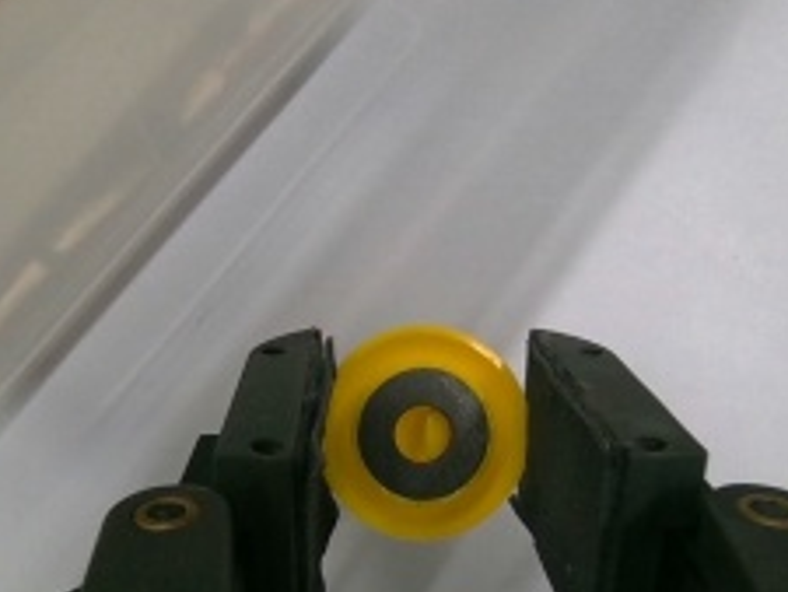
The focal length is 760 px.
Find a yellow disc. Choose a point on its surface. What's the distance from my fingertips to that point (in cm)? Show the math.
Where the fingertips would meet: pixel (442, 409), depth ≈ 11.2 cm
Yellow disc: pixel (439, 352), depth ≈ 9.4 cm
Forward = object depth - fingertip depth = 9.4 - 11.2 = -1.8 cm
Right of the fingertips ≈ -0.2 cm
Down from the fingertips ≈ -0.7 cm
Straight-line distance = √(forward² + right² + down²) = √((-1.8)² + (-0.2)² + (-0.7)²) = 1.9 cm
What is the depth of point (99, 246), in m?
0.148
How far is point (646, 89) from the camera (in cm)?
15.8
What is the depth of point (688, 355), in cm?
14.3
